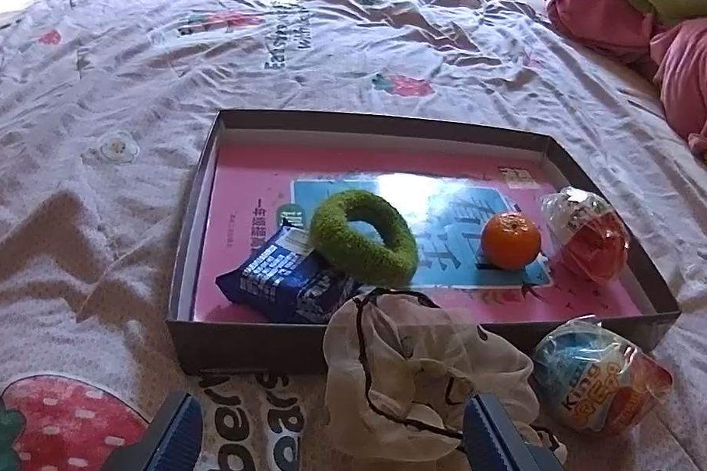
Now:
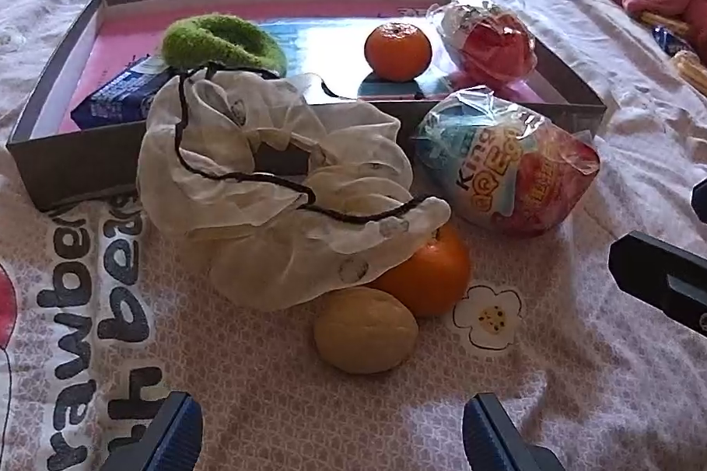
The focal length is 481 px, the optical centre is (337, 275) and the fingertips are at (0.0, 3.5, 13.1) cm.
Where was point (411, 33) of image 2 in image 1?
[526, 230]
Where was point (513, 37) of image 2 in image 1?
[613, 240]
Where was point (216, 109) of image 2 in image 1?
[387, 341]
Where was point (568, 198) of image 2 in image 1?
[643, 413]
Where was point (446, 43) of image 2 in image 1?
[552, 234]
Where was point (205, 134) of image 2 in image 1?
[378, 365]
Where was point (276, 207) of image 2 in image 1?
[443, 449]
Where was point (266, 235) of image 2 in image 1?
[431, 469]
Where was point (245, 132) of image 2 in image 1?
[410, 363]
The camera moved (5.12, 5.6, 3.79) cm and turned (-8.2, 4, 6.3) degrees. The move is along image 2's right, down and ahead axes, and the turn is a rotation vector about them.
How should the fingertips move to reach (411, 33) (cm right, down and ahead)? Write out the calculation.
Same point in image 1: (526, 230)
Lens distortion: too large to triangulate
Depth ≈ 24.7 cm
Right of the camera ≈ 4.2 cm
Down from the camera ≈ -13.8 cm
Offset = (right, down, depth) - fingertips = (4.2, -13.8, 24.7) - (0.0, 3.5, 13.1) = (4.2, -17.3, 11.6) cm
Would closing now pinch that exact spot? no
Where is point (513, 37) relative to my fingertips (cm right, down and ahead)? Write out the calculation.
Same point in image 1: (613, 240)
Lens distortion: too large to triangulate
Depth ≈ 23.7 cm
Right of the camera ≈ 10.1 cm
Down from the camera ≈ -13.6 cm
Offset = (right, down, depth) - fingertips = (10.1, -13.6, 23.7) - (0.0, 3.5, 13.1) = (10.1, -17.1, 10.6) cm
Would closing now pinch that exact spot? no
